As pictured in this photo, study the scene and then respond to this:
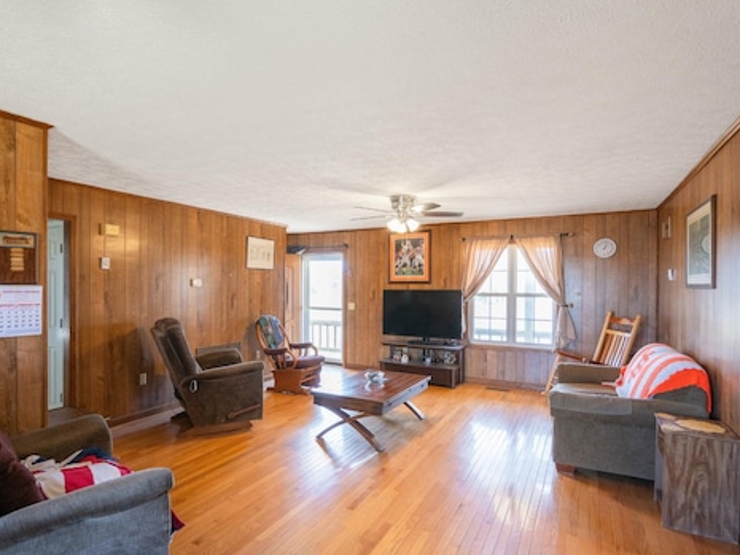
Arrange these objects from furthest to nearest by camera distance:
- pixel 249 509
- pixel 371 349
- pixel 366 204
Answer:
pixel 371 349
pixel 366 204
pixel 249 509

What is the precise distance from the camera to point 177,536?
2.21 m

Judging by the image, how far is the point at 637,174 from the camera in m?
3.74

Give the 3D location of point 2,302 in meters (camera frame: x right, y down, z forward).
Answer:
(-1.95, 0.14, 2.07)

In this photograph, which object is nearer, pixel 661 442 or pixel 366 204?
pixel 661 442

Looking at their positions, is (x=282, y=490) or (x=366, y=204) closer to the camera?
(x=282, y=490)

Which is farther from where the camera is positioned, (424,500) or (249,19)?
(424,500)

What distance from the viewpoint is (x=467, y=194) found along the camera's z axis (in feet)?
14.5

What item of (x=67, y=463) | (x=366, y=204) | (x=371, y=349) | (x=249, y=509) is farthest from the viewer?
(x=371, y=349)

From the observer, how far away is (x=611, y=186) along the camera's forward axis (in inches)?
164

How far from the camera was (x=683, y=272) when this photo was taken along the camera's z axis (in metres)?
3.86

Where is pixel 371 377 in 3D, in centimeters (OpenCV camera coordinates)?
(-1, 98, 415)

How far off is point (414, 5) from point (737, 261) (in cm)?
235

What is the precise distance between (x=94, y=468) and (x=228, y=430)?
208cm

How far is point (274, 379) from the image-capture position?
18.3 feet

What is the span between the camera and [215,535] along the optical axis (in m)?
2.24

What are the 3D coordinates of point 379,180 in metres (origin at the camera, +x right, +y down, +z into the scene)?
(0.06, -0.83, 3.75)

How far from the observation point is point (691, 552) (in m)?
2.39

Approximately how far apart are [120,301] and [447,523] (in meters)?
3.47

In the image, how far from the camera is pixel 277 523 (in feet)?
7.88

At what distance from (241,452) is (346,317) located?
12.1ft

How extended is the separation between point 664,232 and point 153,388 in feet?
18.4

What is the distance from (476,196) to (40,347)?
3889mm
